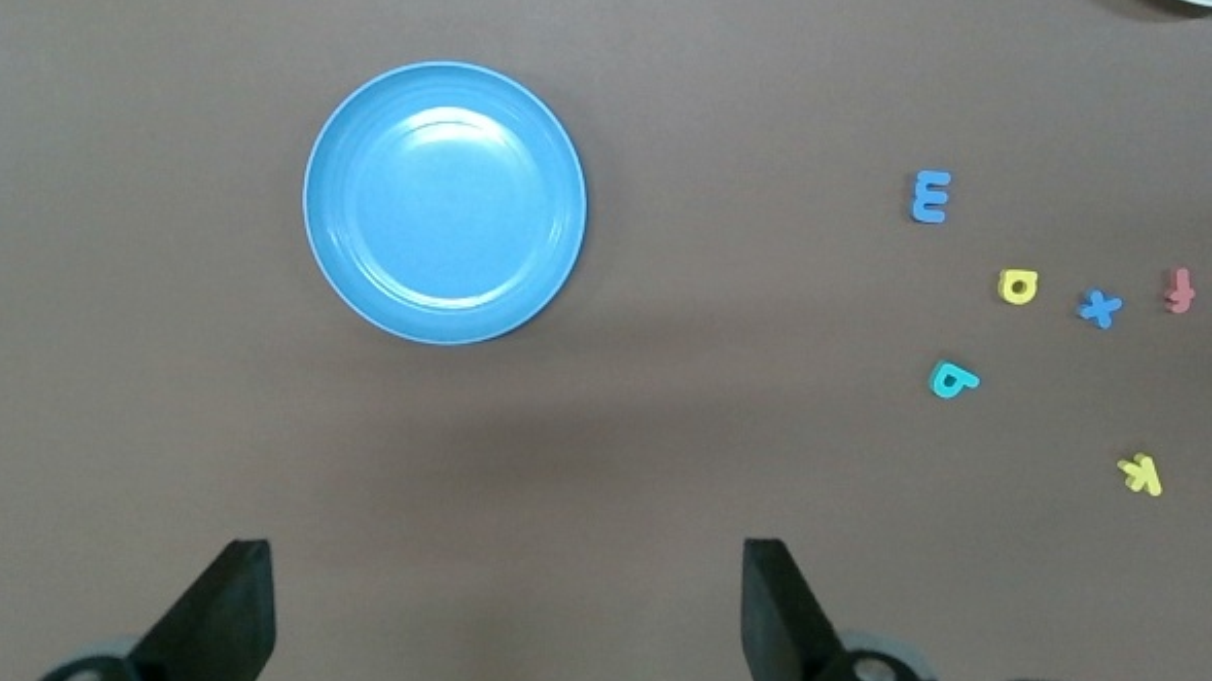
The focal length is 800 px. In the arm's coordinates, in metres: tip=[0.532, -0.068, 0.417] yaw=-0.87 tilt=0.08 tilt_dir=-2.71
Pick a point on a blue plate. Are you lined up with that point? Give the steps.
Blue plate: at (445, 184)
Going straight down, the gripper lands at: (558, 246)
Error right in the image ≈ -0.081 m
Error up in the image ≈ 0.045 m
Image right, in the arm's axes = (cos(yaw), sin(yaw)) = (cos(-0.87), sin(-0.87)) = (0.645, -0.764)
Image up, in the arm's axes = (-sin(yaw), cos(yaw)) = (0.764, 0.645)
Move = error right · image right + error up · image up = -0.081 · (0.645, -0.764) + 0.045 · (0.764, 0.645) = (-0.018, 0.091) m
Goal = tip + move = (0.532, -0.068) + (-0.018, 0.091) = (0.514, 0.023) m
Distance to move = √((-0.018)² + 0.091²) = 0.093 m
Lined up (within 0.02 m)? 0.093 ≥ 0.02, so no
